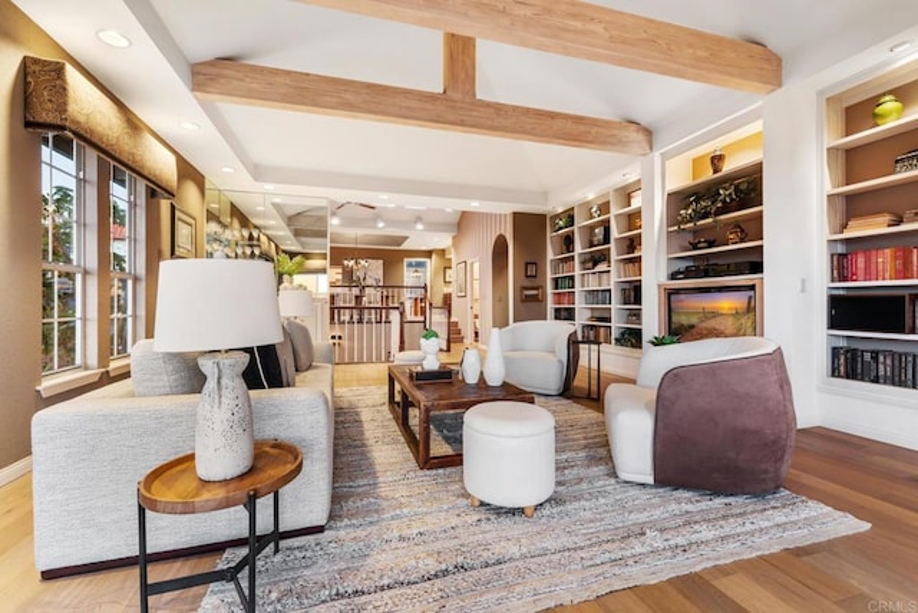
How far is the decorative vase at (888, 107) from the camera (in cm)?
299.6
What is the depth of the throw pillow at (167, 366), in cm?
169.8
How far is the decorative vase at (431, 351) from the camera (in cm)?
315.7
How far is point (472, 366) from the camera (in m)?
2.91
